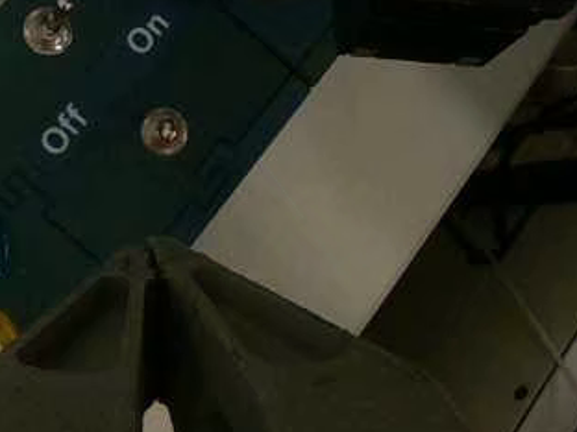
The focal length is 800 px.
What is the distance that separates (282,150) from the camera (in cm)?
39.0

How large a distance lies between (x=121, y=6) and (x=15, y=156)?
0.215 feet

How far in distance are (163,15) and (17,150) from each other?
7.2cm

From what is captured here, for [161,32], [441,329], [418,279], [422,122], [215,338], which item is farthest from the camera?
[418,279]

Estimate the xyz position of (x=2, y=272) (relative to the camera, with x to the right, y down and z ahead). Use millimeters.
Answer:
(-94, 19, 255)

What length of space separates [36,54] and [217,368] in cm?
19.7

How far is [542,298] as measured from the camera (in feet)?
1.92

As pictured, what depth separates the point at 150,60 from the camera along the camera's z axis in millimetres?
279

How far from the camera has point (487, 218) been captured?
69.7 cm

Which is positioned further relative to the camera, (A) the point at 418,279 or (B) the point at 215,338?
(A) the point at 418,279

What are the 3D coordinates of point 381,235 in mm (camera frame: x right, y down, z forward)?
(42, 8, 410)

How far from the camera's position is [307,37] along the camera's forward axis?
0.30 meters

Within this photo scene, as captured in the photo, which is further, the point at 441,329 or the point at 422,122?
the point at 441,329

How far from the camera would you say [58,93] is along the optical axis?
0.27 meters

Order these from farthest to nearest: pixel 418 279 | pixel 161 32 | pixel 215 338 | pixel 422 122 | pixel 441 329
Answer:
1. pixel 418 279
2. pixel 441 329
3. pixel 422 122
4. pixel 161 32
5. pixel 215 338

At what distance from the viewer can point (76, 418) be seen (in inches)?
3.06

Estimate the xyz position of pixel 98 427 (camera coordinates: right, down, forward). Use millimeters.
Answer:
(-18, 20, 76)

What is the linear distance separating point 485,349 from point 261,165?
0.863 feet

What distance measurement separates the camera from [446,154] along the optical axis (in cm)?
42.6

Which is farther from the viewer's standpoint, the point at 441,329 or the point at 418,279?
the point at 418,279

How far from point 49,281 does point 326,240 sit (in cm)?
16.6

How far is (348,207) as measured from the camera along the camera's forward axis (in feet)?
1.32
